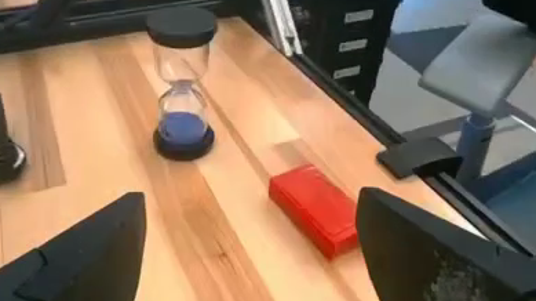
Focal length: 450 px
**From the camera's view, is it untrue that the red block at (314,209) is not to the left of the blue-sand timer?
(1) no
(2) yes**
1

**Turn this picture upside down. Is the blue-sand timer then on the left or right of the red block at (314,209)?
(1) left
(2) right**
2

